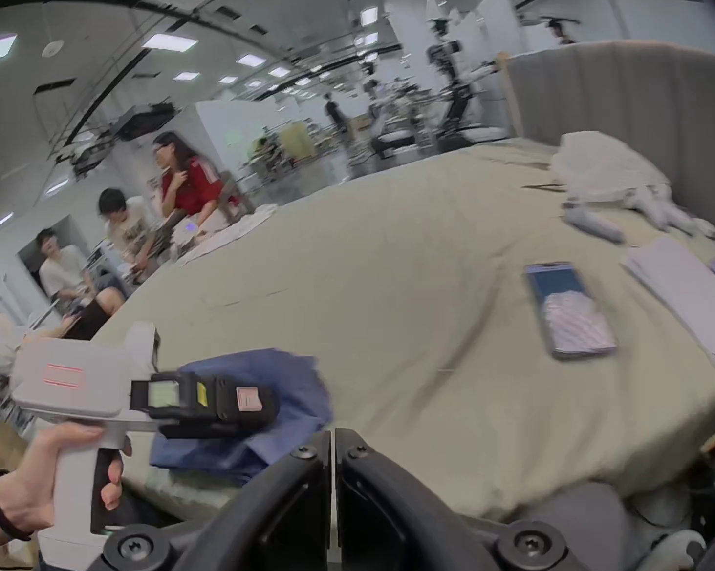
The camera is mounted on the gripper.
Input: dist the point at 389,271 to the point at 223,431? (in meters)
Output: It's about 0.327 meters.
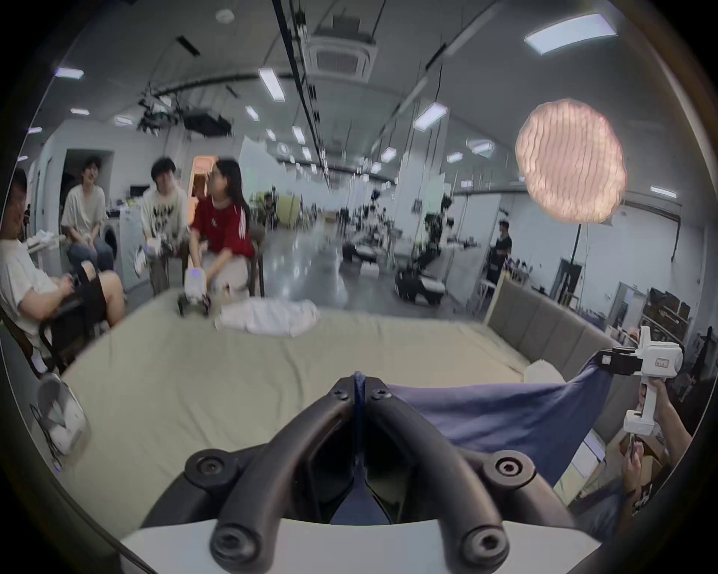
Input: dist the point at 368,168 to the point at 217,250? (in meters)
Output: It's about 6.992 meters.
